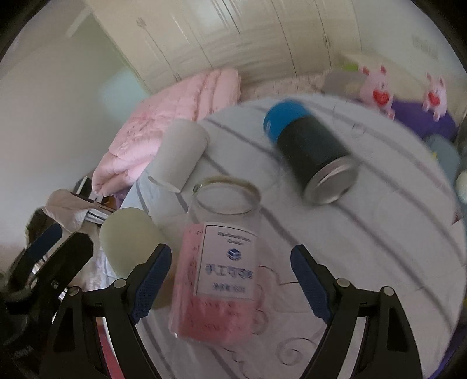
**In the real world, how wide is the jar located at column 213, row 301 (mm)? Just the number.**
59

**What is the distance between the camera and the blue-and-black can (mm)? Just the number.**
125

